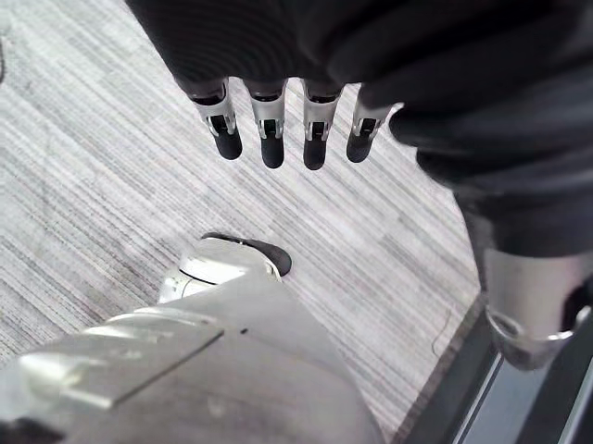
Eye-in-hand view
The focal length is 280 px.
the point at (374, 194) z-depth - 64 cm.
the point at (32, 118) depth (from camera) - 53 cm.
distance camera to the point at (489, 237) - 7 cm.
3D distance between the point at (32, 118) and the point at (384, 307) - 78 cm.
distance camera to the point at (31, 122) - 52 cm.
